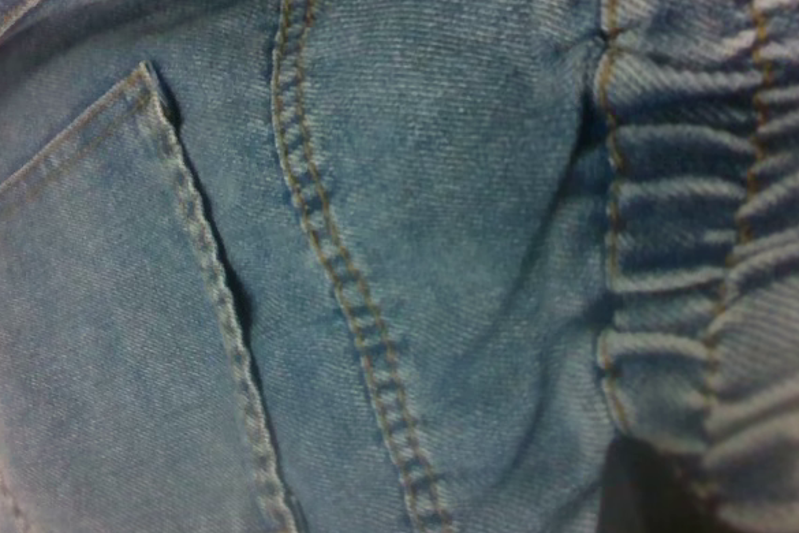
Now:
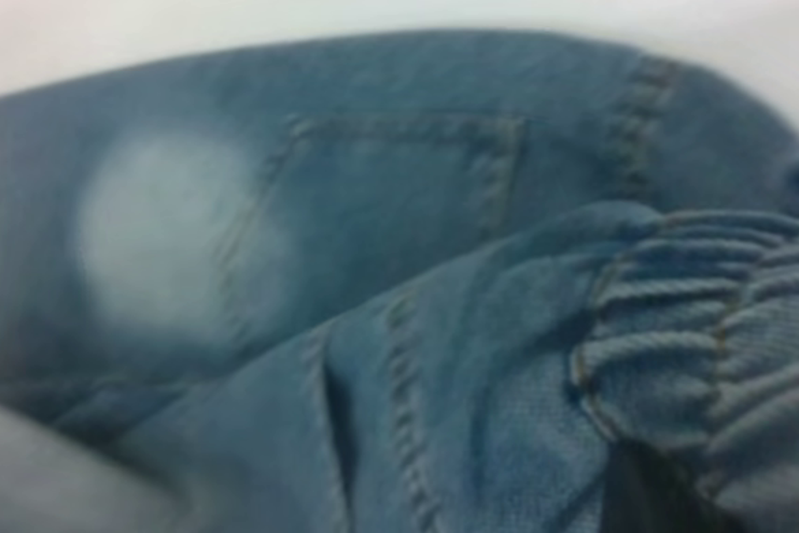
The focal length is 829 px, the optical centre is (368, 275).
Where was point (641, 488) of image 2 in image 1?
on the gripper
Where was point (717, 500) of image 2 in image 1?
on the gripper
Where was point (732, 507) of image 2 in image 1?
on the gripper
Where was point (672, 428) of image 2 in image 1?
moved
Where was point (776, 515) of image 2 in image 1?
on the gripper
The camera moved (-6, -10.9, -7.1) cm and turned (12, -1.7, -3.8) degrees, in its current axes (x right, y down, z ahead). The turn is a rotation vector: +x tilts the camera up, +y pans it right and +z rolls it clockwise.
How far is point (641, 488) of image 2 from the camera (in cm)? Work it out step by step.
Same point in image 1: it moves with the camera, so can't triangulate
Estimated depth ≈ 10.4 cm
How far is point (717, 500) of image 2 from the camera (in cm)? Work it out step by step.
Same point in image 1: it moves with the camera, so can't triangulate
Estimated depth ≈ 11.5 cm
